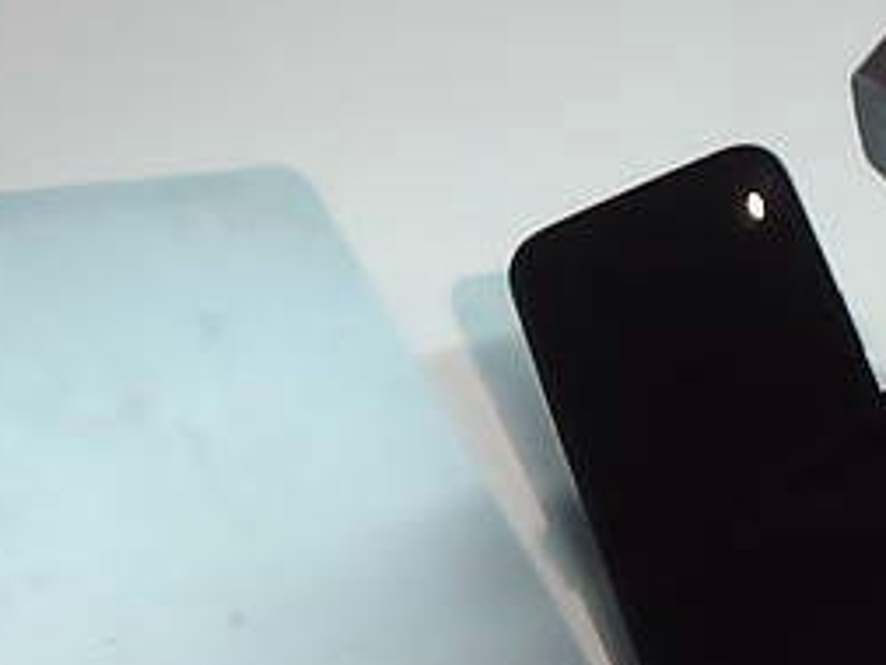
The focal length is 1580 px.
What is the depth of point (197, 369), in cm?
37.2
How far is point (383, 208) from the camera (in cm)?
46.1
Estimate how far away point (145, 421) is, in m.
0.357
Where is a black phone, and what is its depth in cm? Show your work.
Position in the image: (807, 642)
Endpoints: (593, 528), (858, 436)
Apparent span = sqrt((858 - 593)**2 + (528 - 436)**2) = 281 px
Actual span ~ 7.2 cm
Distance = focal length * actual span / apparent span = 1580 * 7.2 / 281 = 40.5 cm
